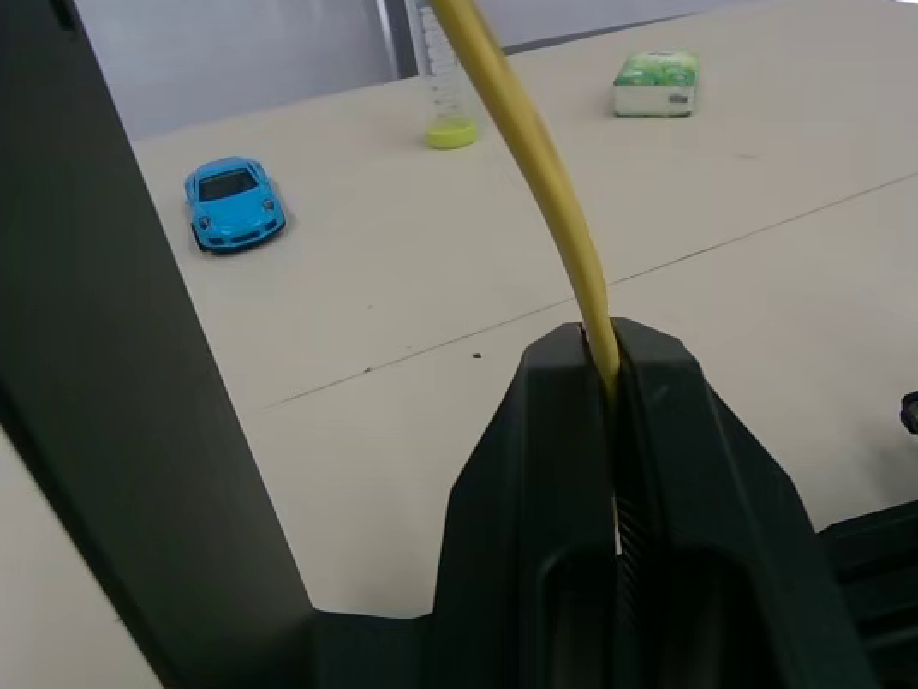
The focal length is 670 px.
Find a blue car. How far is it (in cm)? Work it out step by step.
Position in the image: (233, 204)
Endpoints: (193, 216), (272, 189)
Size in the image = sqrt((272 - 193)**2 + (216 - 189)**2) = 83 px
Real size ~ 4.3 cm
Depth = focal length * real size / size in the image = 670 * 4.3 / 83 = 34.7 cm
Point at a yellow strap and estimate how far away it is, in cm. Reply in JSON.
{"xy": [516, 115], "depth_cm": 6.4}
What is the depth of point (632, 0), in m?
0.870
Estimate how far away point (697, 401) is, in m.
0.070
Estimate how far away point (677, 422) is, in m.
0.068
